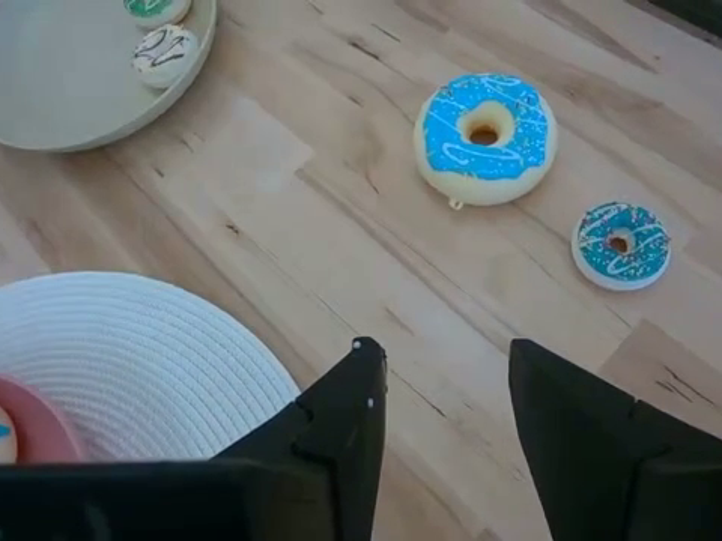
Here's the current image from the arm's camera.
Q1. If I'm looking through this camera, how far away is point (x=585, y=414)? Report lengths in inches.
A1. 2.7

Q2. If I'm looking through this camera, how far away is point (x=301, y=314)? Report lengths in inches.
A2. 11.2

Q3. If I'm looking through this camera, how far away is point (x=57, y=152)? Report lengths in inches.
A3. 13.6

Q4. If I'm looking through this camera, how far away is point (x=494, y=35)? Report lengths in inches.
A4. 13.0

Q5. If I'm looking through this camera, how far away is point (x=521, y=86)? Report lengths in inches.
A5. 10.9

Q6. If I'm looking through this camera, how far away is point (x=376, y=290)? Report lengths in inches.
A6. 11.0

Q7. Tell me how far into the scene point (x=513, y=173) sits, measured from the camera. Report lengths in inches.
A7. 10.2

Q8. What's the spatial distance between point (x=301, y=314) and point (x=585, y=414)? Report lengths in inches.
A8. 8.9

